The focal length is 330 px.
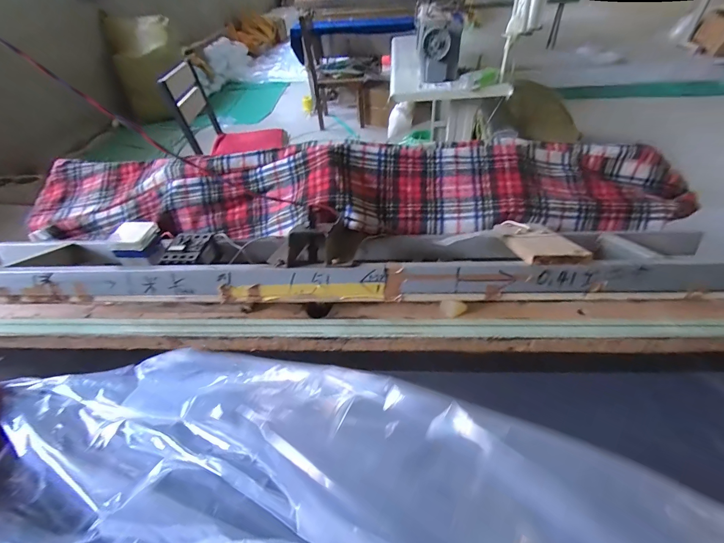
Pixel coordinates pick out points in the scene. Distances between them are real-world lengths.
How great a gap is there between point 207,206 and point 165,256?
183 millimetres

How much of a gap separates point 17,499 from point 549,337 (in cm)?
70.4

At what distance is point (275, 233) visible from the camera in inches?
24.59

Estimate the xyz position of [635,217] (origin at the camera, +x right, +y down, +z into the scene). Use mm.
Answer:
(490, -97, 584)

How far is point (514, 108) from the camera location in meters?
2.09

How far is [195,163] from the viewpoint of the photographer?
0.64 metres

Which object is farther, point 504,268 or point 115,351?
point 115,351

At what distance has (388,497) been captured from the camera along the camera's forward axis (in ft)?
1.16

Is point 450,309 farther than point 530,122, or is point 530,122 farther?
point 530,122

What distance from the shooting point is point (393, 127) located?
6.705 ft

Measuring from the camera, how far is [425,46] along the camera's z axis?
1.46 metres

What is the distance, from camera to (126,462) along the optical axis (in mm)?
406

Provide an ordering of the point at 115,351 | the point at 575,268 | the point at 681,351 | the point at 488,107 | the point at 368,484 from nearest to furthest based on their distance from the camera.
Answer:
the point at 368,484
the point at 575,268
the point at 681,351
the point at 115,351
the point at 488,107

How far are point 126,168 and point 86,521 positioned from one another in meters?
0.64

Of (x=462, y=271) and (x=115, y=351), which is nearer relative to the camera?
(x=462, y=271)

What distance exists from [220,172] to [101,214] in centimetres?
26.7

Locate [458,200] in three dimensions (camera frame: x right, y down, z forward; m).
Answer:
(0.178, -0.131, 0.604)

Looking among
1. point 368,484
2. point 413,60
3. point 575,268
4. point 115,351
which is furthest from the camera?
point 413,60

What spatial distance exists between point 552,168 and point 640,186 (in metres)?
0.20

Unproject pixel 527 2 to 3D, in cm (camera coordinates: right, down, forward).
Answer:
(65.6, -106.4, 128.7)

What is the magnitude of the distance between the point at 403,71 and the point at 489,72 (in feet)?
1.97

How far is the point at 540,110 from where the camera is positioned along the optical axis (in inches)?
83.65

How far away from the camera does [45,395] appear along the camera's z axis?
19.41 inches
